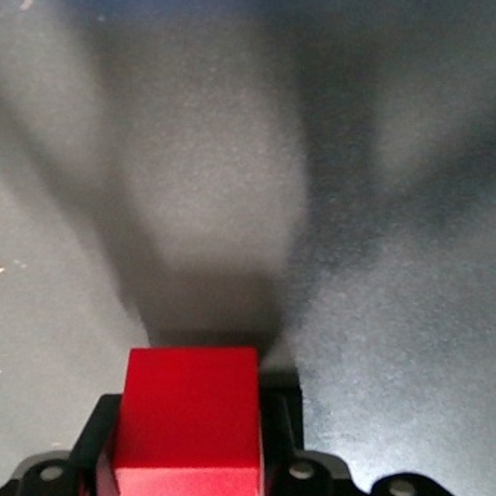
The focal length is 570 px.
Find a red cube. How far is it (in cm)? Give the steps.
Position in the image: (188, 453)
Endpoints: (117, 436), (259, 436)
Size in pixels = 259 - 117 = 142 px
Actual size ≈ 3.5 cm
Depth = focal length × actual size / size in pixels = 570 × 3.5 / 142 = 14.0 cm
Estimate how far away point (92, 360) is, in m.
0.188
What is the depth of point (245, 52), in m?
0.104
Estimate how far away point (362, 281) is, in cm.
14.9
